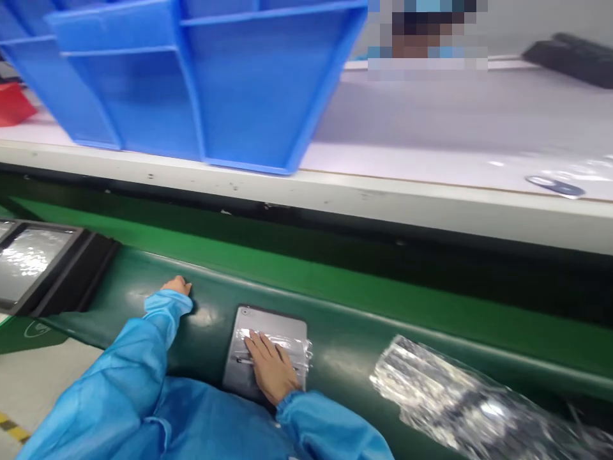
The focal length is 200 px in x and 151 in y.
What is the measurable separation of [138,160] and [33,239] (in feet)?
3.08

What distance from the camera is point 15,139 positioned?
17.1cm

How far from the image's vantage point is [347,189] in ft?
0.85

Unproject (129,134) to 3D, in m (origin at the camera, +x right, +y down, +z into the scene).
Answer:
(-0.199, -0.164, 0.189)

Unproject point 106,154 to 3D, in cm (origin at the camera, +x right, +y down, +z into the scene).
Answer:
(-25.3, -14.6, 19.4)

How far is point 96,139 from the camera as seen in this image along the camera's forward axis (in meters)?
0.18

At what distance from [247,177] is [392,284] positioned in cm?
68.7

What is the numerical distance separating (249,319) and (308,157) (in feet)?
1.60

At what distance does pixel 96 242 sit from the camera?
15.05 inches

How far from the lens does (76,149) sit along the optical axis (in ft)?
0.59

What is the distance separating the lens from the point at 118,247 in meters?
0.47

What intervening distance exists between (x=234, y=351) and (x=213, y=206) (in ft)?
1.95

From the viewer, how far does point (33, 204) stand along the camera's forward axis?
0.55 meters

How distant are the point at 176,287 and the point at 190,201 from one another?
462 mm

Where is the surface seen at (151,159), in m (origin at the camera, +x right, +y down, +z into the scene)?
(-0.183, -0.128, 0.213)

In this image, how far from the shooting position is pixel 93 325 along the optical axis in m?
0.34

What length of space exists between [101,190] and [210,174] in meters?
0.88

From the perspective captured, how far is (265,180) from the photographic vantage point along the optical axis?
239 mm
